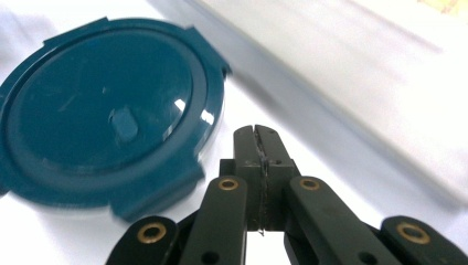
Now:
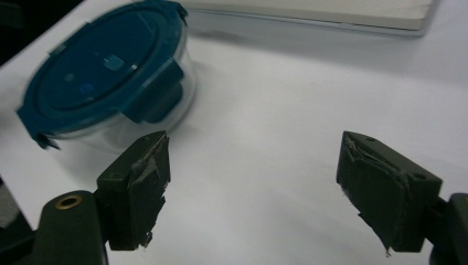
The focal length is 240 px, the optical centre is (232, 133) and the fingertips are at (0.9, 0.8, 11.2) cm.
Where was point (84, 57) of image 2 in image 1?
[87, 85]
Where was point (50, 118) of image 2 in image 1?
[18, 165]
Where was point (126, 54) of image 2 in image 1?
[143, 117]
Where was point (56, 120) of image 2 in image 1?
[26, 176]
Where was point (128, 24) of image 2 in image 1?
[156, 59]
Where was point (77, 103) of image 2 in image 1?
[62, 165]
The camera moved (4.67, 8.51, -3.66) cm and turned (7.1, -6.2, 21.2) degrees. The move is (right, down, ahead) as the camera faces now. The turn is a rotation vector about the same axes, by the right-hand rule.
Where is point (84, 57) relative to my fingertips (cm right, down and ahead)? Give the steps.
Same point in image 1: (87, 85)
Lens distortion: small
Corrected for the turn = (87, 85) rotated by (-7.1, 6.2, -21.2) degrees = (119, 164)
Shift in y = 164 − 57 = 107 px
Pixels from centre = 164 − 133 = 31 px
Depth = (focal length × move down − pixels from centre × move ahead) / shift = (240 × 8.51 − 31 × (-3.66)) / 107 = (2042.4 − (-113.46)) / 107 = 2155.86 / 107 = 20.1 cm
Right of the camera ≈ -12.6 cm
Down from the camera ≈ -6.4 cm
Offset = (right, down, depth) − fingertips = (-12.6, -6.4, 20.1) − (0.9, 0.8, 11.2) = (-13.5, -7.2, 8.9) cm
Between the fingers? no
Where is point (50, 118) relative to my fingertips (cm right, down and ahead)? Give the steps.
Same point in image 1: (18, 165)
Lens distortion: small
Corrected for the turn = (18, 165) rotated by (-7.1, 6.2, -21.2) degrees = (82, 260)
Shift in y = 260 − 118 = 142 px
Pixels from centre = 260 − 133 = 127 px
Depth = (focal length × move down − pixels from centre × move ahead) / shift = (240 × 8.51 − 127 × (-3.66)) / 142 = (2042.4 − (-464.82)) / 142 = 2507.22 / 142 = 17.7 cm
Right of the camera ≈ -13.6 cm
Down from the camera ≈ -1.1 cm
Offset = (right, down, depth) − fingertips = (-13.6, -1.1, 17.7) − (0.9, 0.8, 11.2) = (-14.5, -1.9, 6.5) cm
Between the fingers? no
